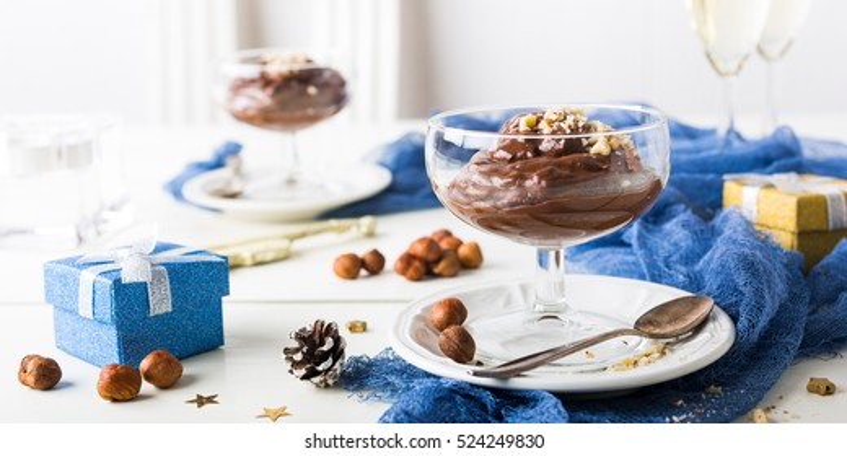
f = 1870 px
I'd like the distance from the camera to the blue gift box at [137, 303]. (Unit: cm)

85.8 cm

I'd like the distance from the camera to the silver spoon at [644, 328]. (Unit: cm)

84.9 cm

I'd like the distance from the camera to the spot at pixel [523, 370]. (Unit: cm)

79.5 cm

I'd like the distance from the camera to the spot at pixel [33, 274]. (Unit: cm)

103.6 cm

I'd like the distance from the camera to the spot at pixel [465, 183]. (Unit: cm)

85.7 cm

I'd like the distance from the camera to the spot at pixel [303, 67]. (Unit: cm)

119.9 cm

